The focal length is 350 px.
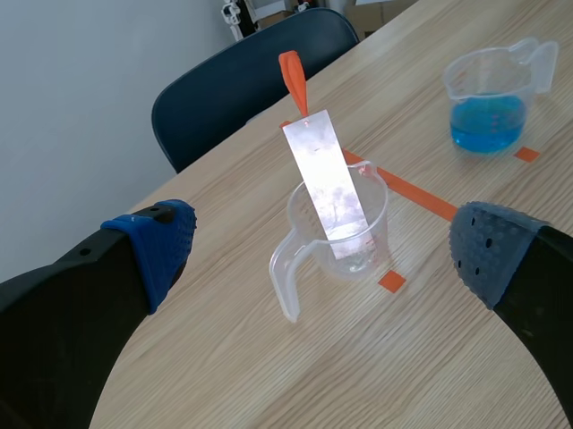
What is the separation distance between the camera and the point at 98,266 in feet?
0.26

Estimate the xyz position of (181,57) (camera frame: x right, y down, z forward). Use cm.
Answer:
(-44.4, -67.2, 143.6)

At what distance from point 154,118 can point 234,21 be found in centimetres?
128.2

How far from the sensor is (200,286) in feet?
1.37

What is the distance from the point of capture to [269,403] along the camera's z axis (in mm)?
309

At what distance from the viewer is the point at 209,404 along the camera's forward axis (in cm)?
32.4

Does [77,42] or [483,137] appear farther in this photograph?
[77,42]

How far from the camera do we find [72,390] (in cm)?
7.1

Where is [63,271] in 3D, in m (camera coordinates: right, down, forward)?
(-0.044, 0.010, 0.068)

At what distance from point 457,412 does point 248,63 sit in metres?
0.65

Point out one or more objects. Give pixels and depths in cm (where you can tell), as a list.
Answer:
- clear cup [372, 248]
- silvery strip [324, 183]: 34.5 cm

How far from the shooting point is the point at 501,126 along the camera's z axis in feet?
1.22

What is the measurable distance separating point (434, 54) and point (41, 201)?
0.96 metres

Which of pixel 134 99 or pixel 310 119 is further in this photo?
pixel 134 99

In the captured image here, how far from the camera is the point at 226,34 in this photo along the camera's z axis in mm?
1752

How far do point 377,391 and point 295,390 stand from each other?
7.0 cm

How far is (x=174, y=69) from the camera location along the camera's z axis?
4.577ft

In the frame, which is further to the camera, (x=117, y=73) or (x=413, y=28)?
(x=117, y=73)
